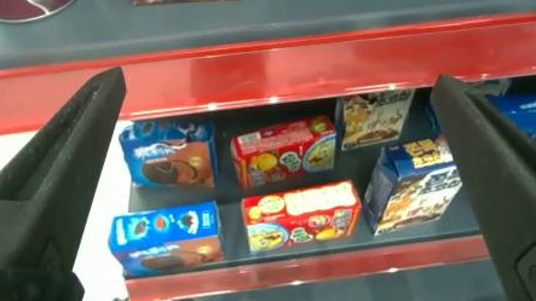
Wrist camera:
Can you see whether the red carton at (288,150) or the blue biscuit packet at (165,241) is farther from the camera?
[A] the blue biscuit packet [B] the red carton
B

